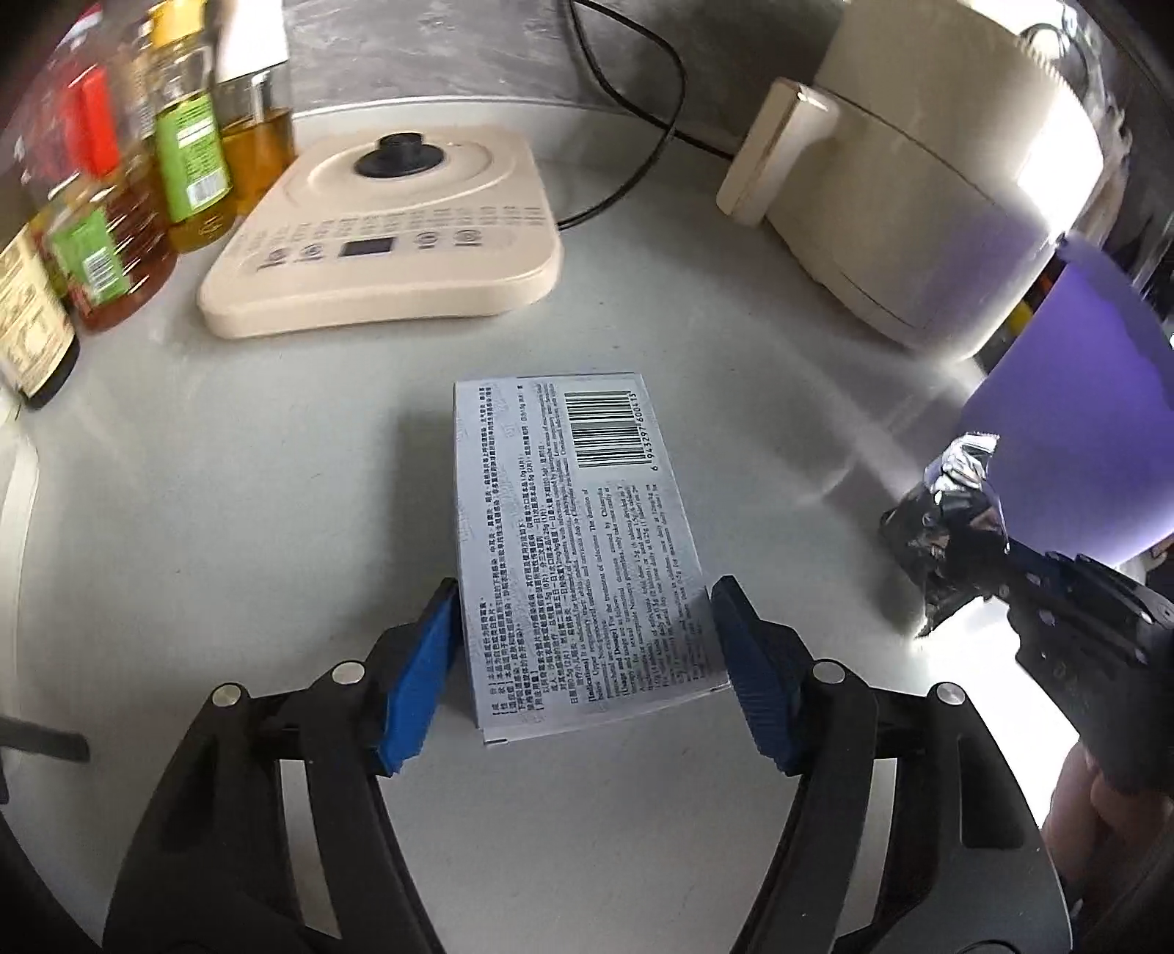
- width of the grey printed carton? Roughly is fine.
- 6 cm
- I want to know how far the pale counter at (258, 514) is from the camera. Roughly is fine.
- 12 cm
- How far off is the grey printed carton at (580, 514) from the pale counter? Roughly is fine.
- 11 cm
